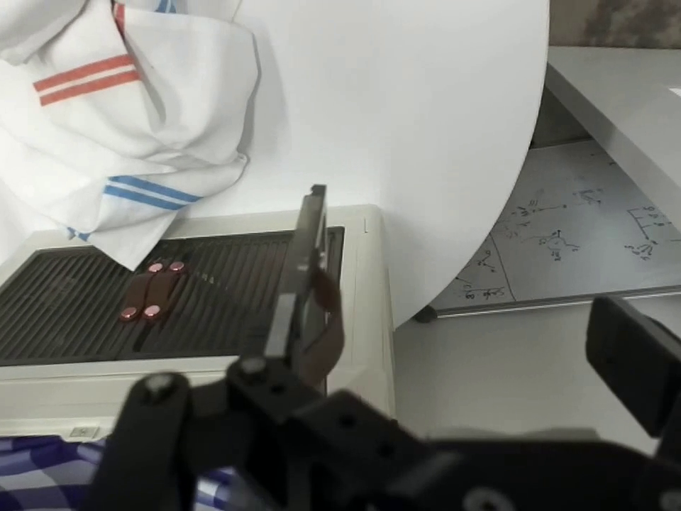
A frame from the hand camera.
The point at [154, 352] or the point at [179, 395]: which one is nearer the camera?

The point at [179, 395]

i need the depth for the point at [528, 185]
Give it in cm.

126 centimeters

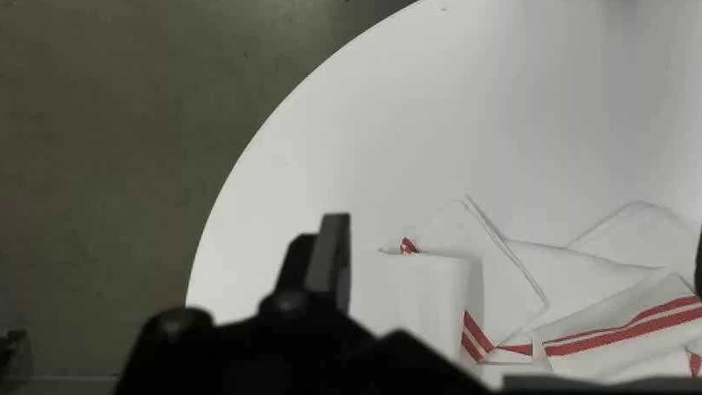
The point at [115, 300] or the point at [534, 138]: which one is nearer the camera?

The point at [534, 138]

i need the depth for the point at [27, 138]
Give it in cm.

177 centimeters

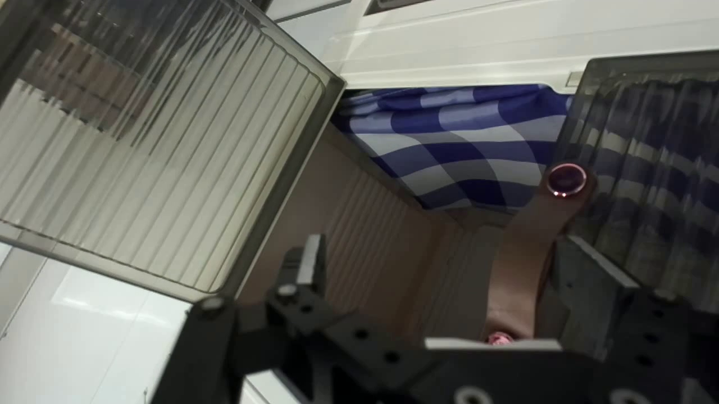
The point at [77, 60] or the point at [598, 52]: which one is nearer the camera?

The point at [598, 52]

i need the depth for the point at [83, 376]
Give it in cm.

134 centimeters

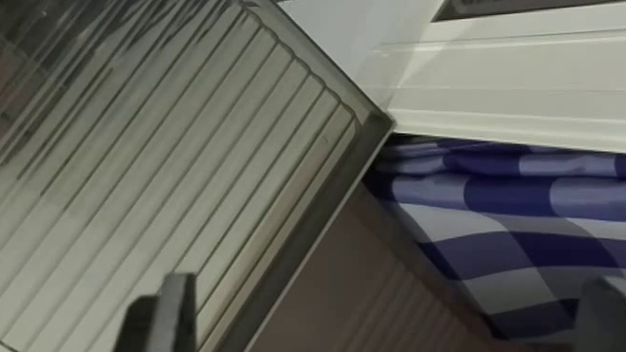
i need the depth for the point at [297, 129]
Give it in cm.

35 centimeters

